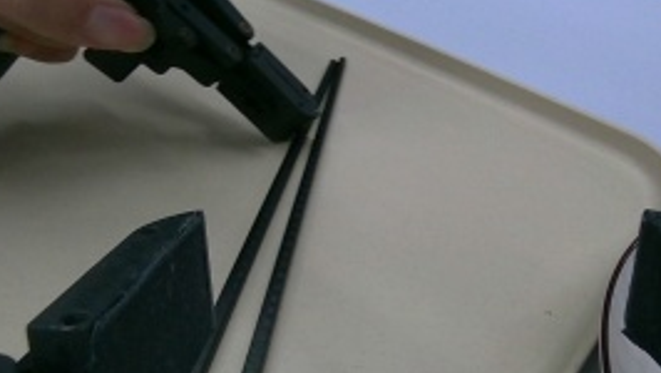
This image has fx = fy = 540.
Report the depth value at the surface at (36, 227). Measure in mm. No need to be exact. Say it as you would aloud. Two hundred fourteen millimetres.
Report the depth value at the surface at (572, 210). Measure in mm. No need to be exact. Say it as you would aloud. Two hundred fifteen millimetres.
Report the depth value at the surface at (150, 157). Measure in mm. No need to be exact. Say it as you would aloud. Two hundred forty-six millimetres.
